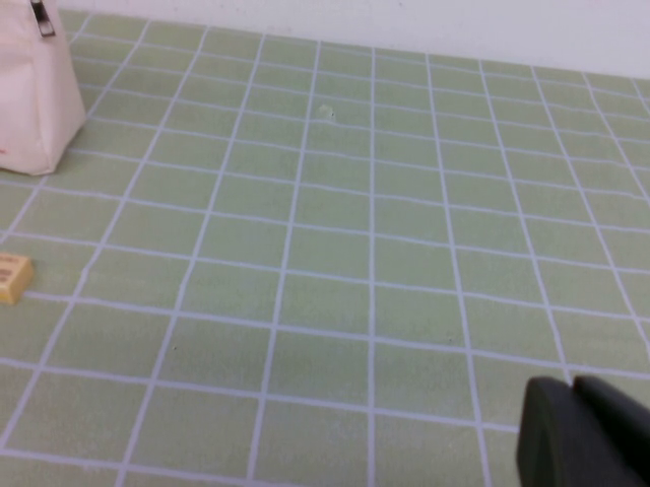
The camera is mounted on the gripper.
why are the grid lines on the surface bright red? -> they aren't red, they're a pale whitish lavender.
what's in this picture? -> a green surface marked with a grid of pale lines, with a pale bag-like item and a small tan block at the left and a dark object in the bottom right corner.
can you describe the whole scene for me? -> it's a mostly empty green surface covered in a grid of light lines, with a pale wall or edge along the top. a pale pinkish bag-like item sits at the upper left, with a small tan block below it near the left edge. a dark shape, probably part of the gripper, pokes in at the bottom right.
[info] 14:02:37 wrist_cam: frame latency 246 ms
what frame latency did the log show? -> 246 ms
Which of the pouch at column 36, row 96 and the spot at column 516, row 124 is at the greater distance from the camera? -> the spot at column 516, row 124
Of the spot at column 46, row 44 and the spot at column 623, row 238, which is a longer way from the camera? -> the spot at column 623, row 238
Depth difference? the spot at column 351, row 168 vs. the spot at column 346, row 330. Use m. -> 0.090 meters
